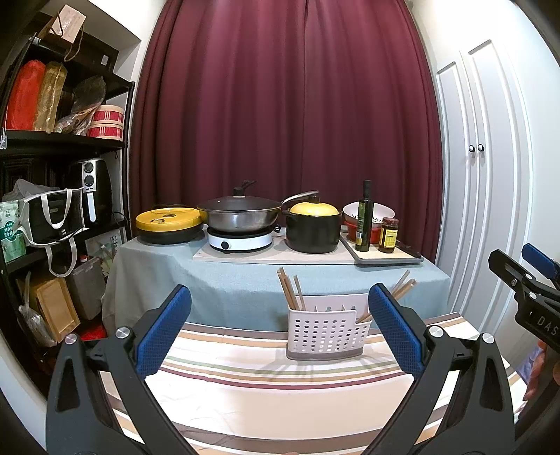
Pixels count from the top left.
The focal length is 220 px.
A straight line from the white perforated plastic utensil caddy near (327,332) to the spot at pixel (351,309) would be 9.0 centimetres long.
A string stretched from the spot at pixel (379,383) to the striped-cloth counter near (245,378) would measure 28.5 centimetres.
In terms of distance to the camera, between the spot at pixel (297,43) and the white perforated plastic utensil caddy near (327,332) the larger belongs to the spot at pixel (297,43).
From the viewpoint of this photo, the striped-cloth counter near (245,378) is 36.6 centimetres away.
